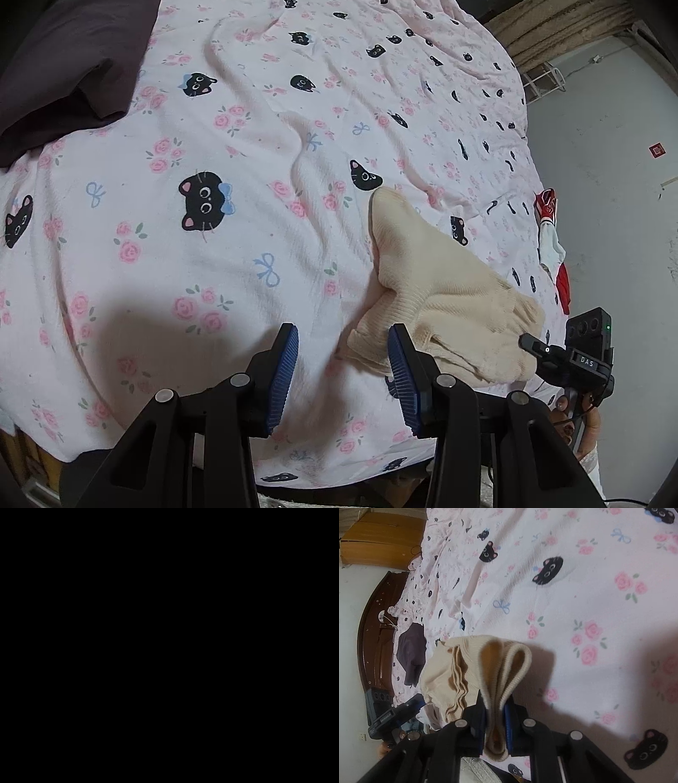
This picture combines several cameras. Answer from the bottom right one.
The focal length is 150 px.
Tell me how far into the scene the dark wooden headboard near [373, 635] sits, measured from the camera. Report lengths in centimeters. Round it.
108 cm
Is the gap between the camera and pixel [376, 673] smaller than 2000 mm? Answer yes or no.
yes
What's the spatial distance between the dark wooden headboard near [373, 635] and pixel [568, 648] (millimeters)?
1689 mm
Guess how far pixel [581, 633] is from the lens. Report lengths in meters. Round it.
0.09 m
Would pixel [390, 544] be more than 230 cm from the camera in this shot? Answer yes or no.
no
